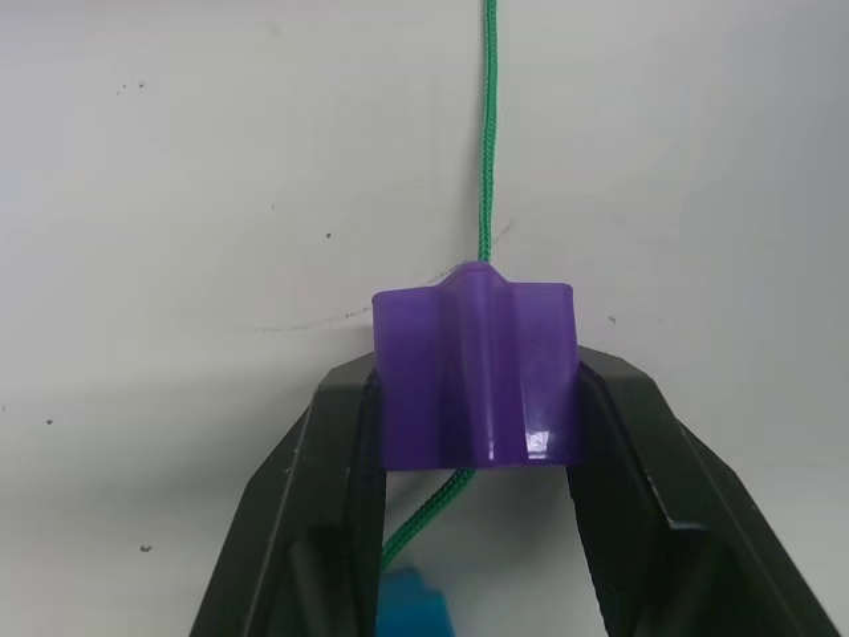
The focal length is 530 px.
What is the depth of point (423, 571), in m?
0.09
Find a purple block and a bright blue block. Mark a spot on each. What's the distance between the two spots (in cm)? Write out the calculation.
Purple block: pixel (476, 365), depth ≈ 7.6 cm
Bright blue block: pixel (413, 612), depth ≈ 8.5 cm
Offset in the image plane ≈ 4.3 cm
Depth offset = 8.5 - 7.6 = 0.9 cm
Total distance = sqrt(offset in the image plane^2 + depth offset^2) = sqrt(4.3^2 + 0.9^2) = 4.4 cm
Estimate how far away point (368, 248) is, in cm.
11.1
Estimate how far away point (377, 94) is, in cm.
11.7
